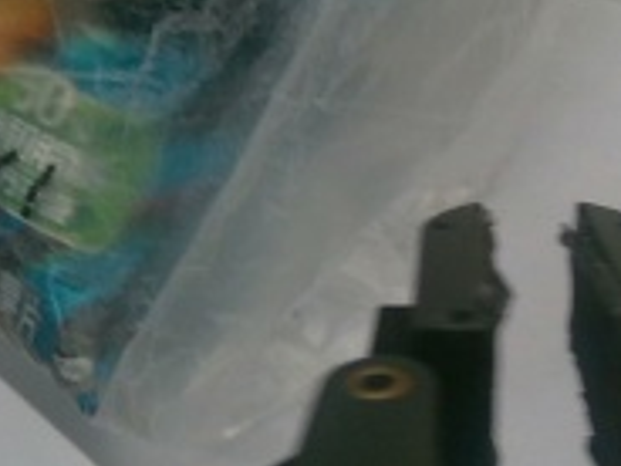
How far is it from the spot at pixel (561, 170) over to the spot at pixel (349, 457)? Measure in m. Round it.
=> about 0.18 meters
For the spot at pixel (349, 457) and the spot at pixel (146, 153), whose distance to the camera is larger?
=> the spot at pixel (146, 153)
The spot at pixel (470, 417) — depth? Measure in m. Round it.
=> about 0.08 meters
Which is closer to the camera if you compare the spot at pixel (440, 322) and the spot at pixel (25, 184)?
=> the spot at pixel (440, 322)
Depth to the spot at pixel (72, 406), please. Measure in m. Round it.
=> about 0.22 meters
Guess how far the spot at pixel (561, 170) is from the lens. Measure in m. Round it.
=> about 0.22 meters
